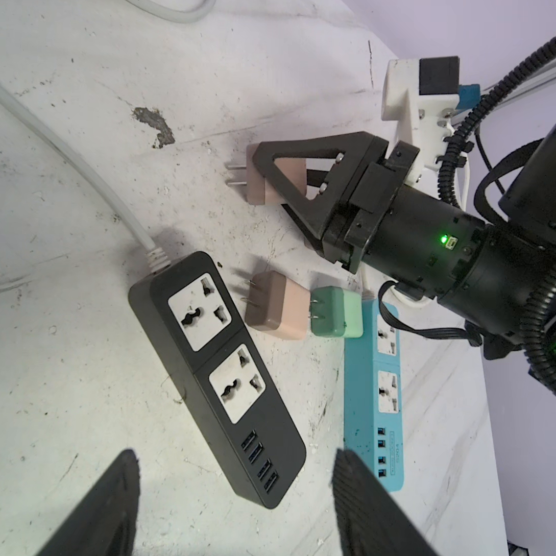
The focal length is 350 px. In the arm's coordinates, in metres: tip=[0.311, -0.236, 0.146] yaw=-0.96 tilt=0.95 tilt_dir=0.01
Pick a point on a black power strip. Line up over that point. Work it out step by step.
Black power strip: at (216, 377)
Going straight down, the gripper lands at: (96, 426)
Offset right in the image ~ 0.059 m
Offset up in the image ~ 0.023 m
Image right, in the arm's axes = (cos(yaw), sin(yaw)) = (cos(-0.96), sin(-0.96)) = (0.574, -0.819)
Image up, in the arm's axes = (-sin(yaw), cos(yaw)) = (0.819, 0.574)
Move = offset right * image right + offset up * image up = 0.059 * (0.574, -0.819) + 0.023 * (0.819, 0.574) = (0.053, -0.035) m
Goal = tip + move = (0.311, -0.236) + (0.053, -0.035) = (0.364, -0.271) m
Distance to move = sqrt(0.053**2 + (-0.035)**2) = 0.064 m
Lined up already (within 0.02 m)? 0.064 >= 0.02, so no
